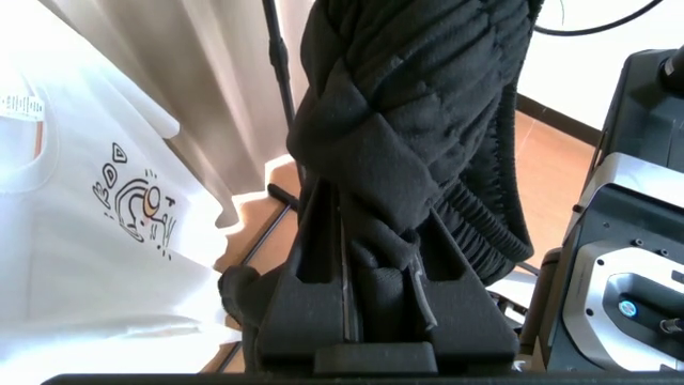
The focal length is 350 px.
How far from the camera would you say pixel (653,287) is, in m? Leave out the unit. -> 0.39
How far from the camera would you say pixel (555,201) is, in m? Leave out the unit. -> 1.47
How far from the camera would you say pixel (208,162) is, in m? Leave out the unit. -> 1.09
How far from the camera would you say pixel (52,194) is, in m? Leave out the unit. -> 0.34
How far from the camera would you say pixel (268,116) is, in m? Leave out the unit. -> 1.20
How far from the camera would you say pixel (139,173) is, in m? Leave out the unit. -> 0.57
